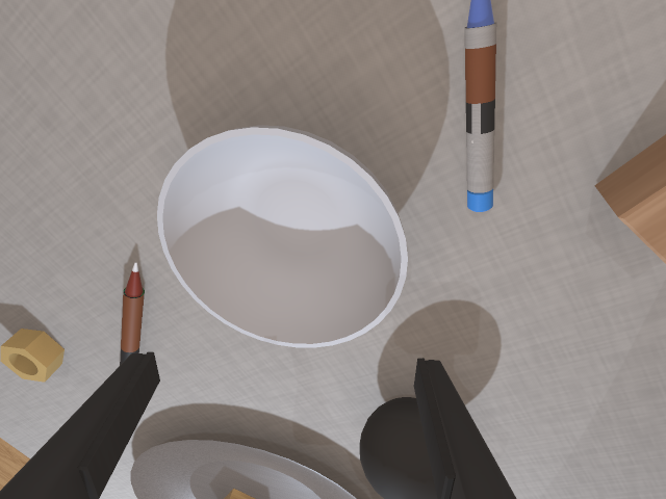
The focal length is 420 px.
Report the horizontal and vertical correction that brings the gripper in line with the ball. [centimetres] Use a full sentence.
To face the ball head-on, the hand should translate 5.1 centimetres right and 13.2 centimetres down.
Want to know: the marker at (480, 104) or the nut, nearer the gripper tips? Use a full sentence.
In the comparison of the marker at (480, 104) and the nut, the gripper's nearest is the marker.
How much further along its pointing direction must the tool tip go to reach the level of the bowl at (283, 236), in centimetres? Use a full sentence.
Measured along the approach axis, the fingertips are short of the bowl at (283, 236) by 12.3 centimetres.
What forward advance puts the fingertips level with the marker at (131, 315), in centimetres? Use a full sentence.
Along where the gripper points, the separation between its tips and the marker at (131, 315) is 14.3 centimetres.
